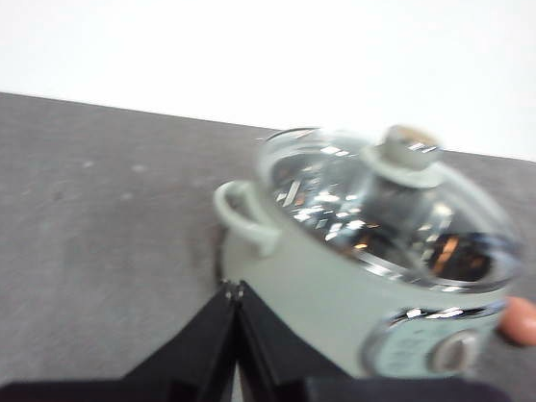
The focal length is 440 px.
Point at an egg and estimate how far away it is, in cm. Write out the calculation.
Pixel: (521, 321)
Edge pixels: (516, 297), (516, 345)
Size in pixels = 345 - 297 = 48 px
Actual size ~ 5.1 cm
Depth = focal length * actual size / size in pixels = 440 * 5.1 / 48 = 46.8 cm
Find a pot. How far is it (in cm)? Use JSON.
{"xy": [324, 293], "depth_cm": 31.5}
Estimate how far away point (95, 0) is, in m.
0.644
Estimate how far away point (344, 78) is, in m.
0.799
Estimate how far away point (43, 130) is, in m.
0.617
